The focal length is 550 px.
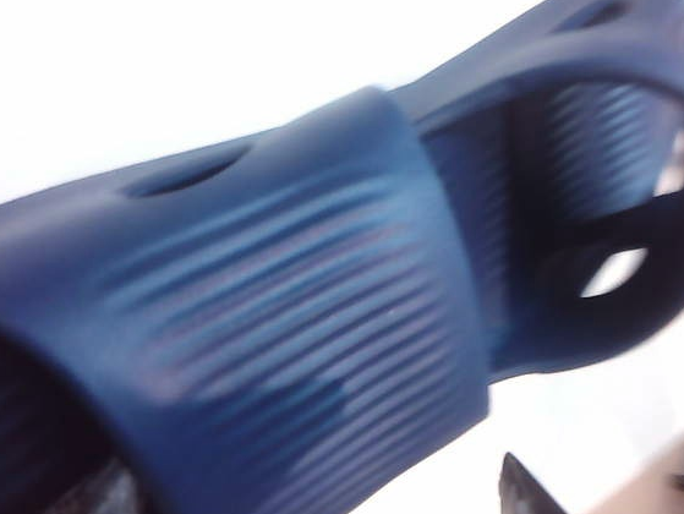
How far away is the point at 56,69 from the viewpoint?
0.567ft

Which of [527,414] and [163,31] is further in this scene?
[527,414]

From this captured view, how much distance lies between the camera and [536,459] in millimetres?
345

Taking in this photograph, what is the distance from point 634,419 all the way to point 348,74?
1.131 feet

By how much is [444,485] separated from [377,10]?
24.1 centimetres

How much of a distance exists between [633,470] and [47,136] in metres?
0.443

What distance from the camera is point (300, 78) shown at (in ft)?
0.723

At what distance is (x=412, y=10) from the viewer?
0.249 metres

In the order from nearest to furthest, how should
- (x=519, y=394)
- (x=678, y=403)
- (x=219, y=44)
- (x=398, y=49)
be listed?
(x=219, y=44)
(x=398, y=49)
(x=519, y=394)
(x=678, y=403)

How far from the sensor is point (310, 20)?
0.220 m

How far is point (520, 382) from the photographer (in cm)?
32.7

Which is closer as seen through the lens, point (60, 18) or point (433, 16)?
point (60, 18)

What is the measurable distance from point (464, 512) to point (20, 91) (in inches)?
11.40

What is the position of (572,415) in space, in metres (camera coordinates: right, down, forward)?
(0.152, 0.105, 0.363)

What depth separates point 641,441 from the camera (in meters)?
0.422

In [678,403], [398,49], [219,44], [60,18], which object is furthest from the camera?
[678,403]

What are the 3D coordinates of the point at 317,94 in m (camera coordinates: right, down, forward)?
(-0.010, -0.066, 0.226)

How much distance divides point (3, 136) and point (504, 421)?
11.06 inches

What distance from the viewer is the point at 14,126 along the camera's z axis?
0.168 metres

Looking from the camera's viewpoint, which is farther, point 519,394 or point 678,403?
point 678,403

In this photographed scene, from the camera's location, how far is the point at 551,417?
1.145ft

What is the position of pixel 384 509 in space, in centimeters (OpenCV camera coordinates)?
(2.1, 12.5, 27.6)

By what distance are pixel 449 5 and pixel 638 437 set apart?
0.349 metres
